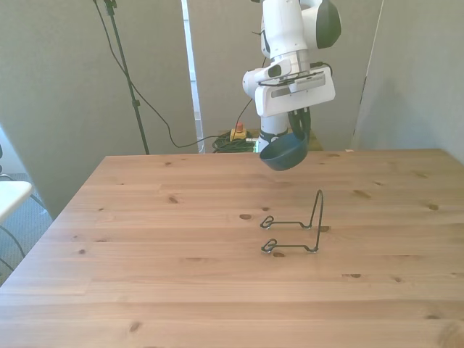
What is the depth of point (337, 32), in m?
0.670
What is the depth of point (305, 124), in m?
0.688
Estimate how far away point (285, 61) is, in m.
0.618
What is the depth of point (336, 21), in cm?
65.7
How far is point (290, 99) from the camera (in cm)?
65.8
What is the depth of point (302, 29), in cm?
61.8
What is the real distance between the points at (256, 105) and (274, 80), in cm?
6.9
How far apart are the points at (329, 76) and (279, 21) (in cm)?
17.5
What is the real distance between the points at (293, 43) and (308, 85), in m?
0.104
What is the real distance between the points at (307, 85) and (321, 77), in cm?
3.9
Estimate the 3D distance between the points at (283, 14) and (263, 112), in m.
0.203
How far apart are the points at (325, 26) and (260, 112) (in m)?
0.249
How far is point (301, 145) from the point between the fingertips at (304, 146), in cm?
1.0
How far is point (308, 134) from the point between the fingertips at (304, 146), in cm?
3.1
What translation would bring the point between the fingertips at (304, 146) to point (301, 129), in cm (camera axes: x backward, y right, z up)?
2.2, -1.3, 3.8
